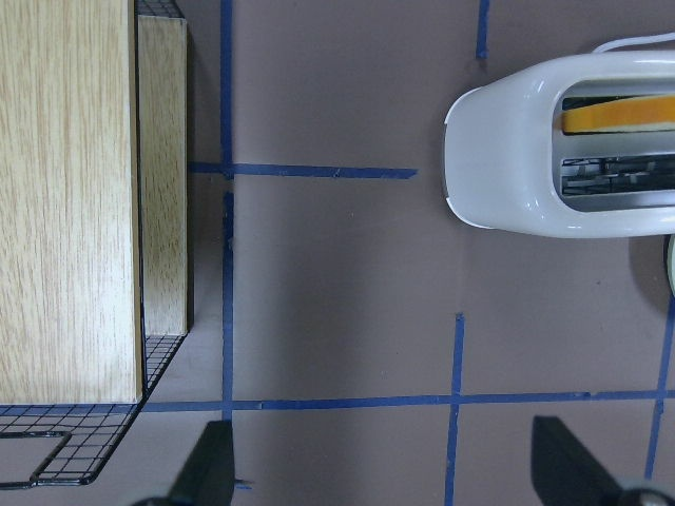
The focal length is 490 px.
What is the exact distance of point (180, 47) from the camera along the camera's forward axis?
0.433m

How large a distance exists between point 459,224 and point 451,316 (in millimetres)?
98

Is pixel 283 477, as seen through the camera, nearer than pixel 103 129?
No

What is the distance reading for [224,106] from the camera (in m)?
0.456

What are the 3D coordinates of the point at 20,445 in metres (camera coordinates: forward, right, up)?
(0.478, -0.314, -0.187)

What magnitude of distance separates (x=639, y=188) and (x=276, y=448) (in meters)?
0.413

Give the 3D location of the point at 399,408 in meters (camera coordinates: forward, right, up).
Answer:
(0.521, 0.063, -0.164)

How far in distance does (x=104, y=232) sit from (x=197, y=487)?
213mm

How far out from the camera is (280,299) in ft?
1.605

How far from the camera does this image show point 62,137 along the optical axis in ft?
0.909

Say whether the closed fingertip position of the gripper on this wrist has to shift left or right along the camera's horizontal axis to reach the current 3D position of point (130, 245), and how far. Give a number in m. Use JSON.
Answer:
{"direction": "left", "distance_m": 0.136}

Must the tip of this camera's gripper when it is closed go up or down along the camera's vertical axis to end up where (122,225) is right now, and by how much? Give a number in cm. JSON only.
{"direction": "up", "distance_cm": 7.5}

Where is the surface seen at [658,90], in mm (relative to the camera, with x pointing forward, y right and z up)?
(341, 223, 116)

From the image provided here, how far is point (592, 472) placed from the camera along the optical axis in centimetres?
11.3

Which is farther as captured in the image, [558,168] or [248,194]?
[248,194]

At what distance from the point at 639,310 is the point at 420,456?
291mm

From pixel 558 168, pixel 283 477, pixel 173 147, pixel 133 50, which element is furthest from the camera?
pixel 283 477

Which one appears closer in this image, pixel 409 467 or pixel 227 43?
pixel 227 43

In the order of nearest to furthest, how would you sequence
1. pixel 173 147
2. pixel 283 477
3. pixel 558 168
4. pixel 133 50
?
pixel 133 50
pixel 558 168
pixel 173 147
pixel 283 477

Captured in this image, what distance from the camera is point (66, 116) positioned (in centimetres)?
27.6

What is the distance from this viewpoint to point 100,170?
0.281 m

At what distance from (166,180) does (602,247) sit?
450mm

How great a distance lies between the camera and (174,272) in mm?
457

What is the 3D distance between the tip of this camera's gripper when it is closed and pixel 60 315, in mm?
222

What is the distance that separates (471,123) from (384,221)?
0.420ft

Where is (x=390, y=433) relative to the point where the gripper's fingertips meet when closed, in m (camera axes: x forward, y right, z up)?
(0.364, 0.042, -0.134)

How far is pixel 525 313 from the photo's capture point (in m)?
0.524
